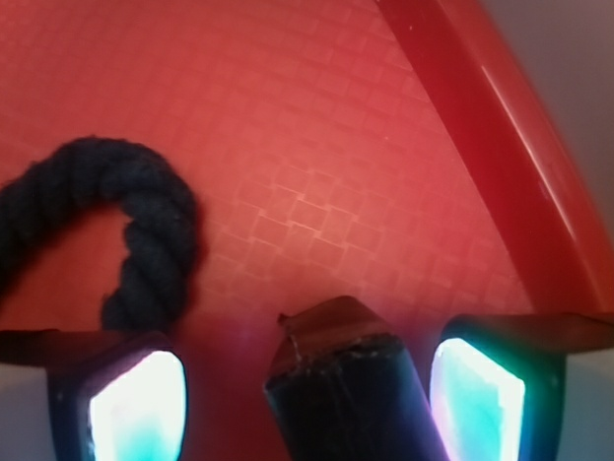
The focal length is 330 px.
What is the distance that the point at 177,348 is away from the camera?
0.265 ft

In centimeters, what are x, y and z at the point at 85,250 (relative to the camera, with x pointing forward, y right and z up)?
(8.2, -5.9, -0.5)

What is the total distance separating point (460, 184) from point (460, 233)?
0.013 meters

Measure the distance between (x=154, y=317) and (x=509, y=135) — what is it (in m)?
0.095

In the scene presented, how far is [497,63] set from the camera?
0.079 meters

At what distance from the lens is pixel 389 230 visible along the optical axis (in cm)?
8.6

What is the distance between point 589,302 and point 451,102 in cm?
6.0

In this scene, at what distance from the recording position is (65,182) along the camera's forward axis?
73 mm

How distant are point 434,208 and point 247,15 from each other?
7.5cm

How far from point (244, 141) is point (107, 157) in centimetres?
3.4

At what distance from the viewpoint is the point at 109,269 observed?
0.268 feet

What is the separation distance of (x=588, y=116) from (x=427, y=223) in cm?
6.2

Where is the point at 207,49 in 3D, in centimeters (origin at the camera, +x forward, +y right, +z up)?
(8.8, -2.8, 5.1)

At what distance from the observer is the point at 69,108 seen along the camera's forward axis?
0.277 feet

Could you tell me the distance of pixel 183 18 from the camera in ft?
0.290

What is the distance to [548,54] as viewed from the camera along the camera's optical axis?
0.303 feet

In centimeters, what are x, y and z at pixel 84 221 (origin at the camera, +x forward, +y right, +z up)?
(8.2, -6.0, 0.3)

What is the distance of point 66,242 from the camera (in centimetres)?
8.1
